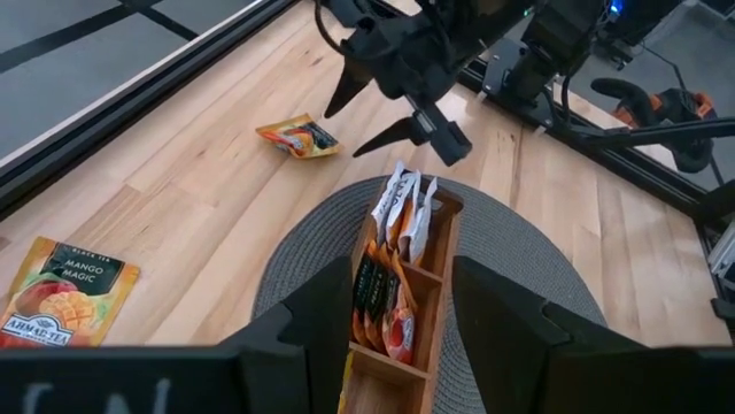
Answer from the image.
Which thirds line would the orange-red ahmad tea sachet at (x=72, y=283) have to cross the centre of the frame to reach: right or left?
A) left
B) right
B)
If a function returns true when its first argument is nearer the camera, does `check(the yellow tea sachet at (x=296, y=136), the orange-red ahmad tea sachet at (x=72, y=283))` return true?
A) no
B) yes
A)
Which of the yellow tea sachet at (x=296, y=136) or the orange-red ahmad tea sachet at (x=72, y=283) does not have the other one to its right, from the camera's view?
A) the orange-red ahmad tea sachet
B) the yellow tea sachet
B)
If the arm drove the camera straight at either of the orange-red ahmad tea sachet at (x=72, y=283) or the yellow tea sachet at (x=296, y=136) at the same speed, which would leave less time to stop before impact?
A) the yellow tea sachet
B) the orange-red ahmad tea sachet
B)
